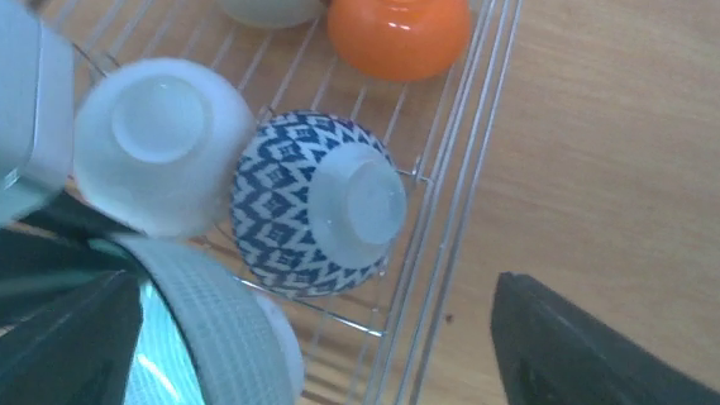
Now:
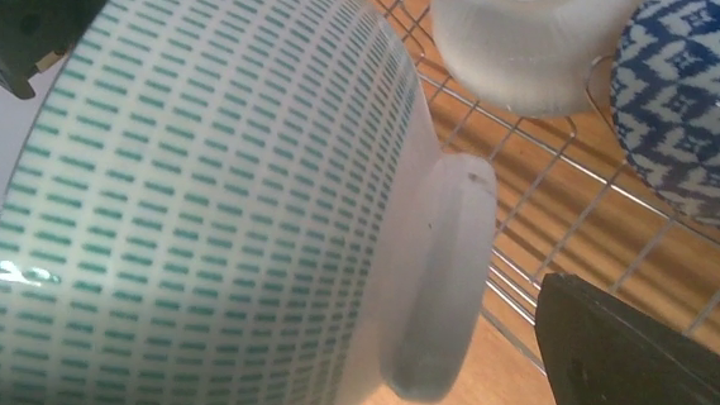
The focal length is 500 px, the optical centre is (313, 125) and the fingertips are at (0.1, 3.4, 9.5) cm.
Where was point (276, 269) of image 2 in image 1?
out of view
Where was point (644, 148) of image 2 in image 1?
[259, 264]
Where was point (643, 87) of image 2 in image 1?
[252, 223]
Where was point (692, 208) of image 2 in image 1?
[291, 294]
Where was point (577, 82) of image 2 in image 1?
[207, 217]
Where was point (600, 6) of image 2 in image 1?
[214, 161]
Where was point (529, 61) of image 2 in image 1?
[167, 203]
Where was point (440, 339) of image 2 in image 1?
out of view
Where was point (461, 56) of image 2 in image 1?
[106, 196]
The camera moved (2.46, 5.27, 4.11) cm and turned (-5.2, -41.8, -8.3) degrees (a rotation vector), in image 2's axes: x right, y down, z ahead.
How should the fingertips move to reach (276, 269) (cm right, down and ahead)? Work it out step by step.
Same point in image 1: out of view, so can't triangulate
Depth ≈ 6.2 cm
Right of the camera = (x - centre x) * depth / focal length = (276 - 313) * 6.2 / 500 = -0.5 cm
Down from the camera = (y - centre y) * depth / focal length = (269 - 125) * 6.2 / 500 = 1.8 cm
From the fingertips = (right, down, depth) - fingertips = (-0.5, 1.8, 6.2) - (0.1, 3.4, 9.5) = (-0.6, -1.6, -3.3) cm
Between the fingers? no
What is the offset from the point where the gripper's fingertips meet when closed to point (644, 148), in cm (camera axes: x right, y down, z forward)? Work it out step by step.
Same point in image 1: (259, 264)
Lens distortion: small
With the camera's turn undone = (259, 264) rotated by (5.2, 41.8, 8.3) degrees = (644, 257)
Parallax in y = 257 - 148 = 109 px
Pixels from centre = 257 - 125 = 132 px
Depth = (focal length * move down - pixels from centre * move ahead) / parallax = (500 * 5.27 - 132 * 4.11) / 109 = (2635 - 542.52) / 109 = 2092.48 / 109 = 19.2 cm
Right of the camera ≈ 12.9 cm
Down from the camera ≈ 0.9 cm
From the fingertips = (right, down, depth) - fingertips = (12.9, 0.9, 19.2) - (0.1, 3.4, 9.5) = (12.8, -2.5, 9.7) cm
Between the fingers? no
